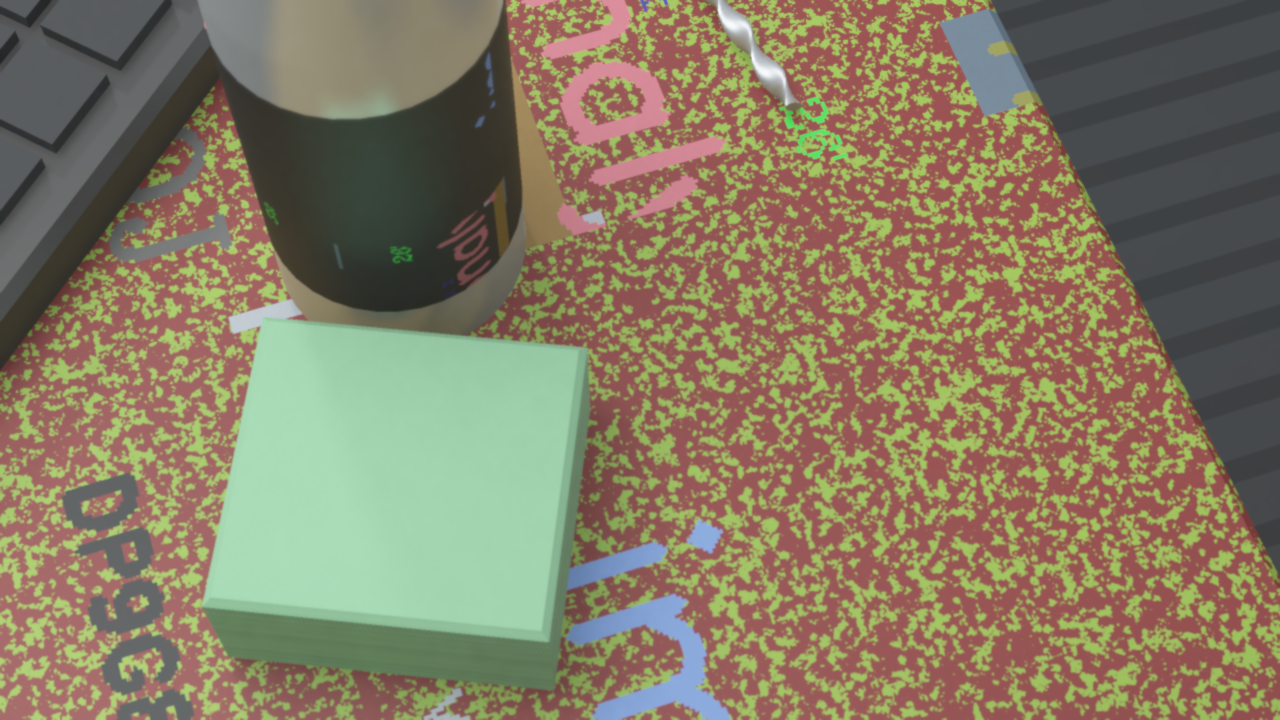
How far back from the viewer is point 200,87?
374 millimetres

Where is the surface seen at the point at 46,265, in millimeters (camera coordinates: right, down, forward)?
(-98, -16, 352)

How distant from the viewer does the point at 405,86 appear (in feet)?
0.949

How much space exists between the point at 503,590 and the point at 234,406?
6.8cm

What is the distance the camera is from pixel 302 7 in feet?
0.904

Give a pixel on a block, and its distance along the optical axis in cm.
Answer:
(402,504), 31.7 cm

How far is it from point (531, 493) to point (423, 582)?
2.1 cm

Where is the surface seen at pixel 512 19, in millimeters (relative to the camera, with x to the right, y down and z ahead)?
(-23, -62, 388)

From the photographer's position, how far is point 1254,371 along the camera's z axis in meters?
1.064

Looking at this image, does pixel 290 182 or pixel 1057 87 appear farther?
pixel 1057 87

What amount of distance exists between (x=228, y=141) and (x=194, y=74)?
13mm

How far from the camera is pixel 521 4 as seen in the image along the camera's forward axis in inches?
15.32

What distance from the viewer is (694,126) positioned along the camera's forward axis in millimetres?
377

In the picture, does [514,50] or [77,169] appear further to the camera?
[514,50]

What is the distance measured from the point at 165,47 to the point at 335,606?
113 mm

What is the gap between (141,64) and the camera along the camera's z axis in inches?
14.41

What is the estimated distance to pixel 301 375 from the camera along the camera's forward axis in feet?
1.073
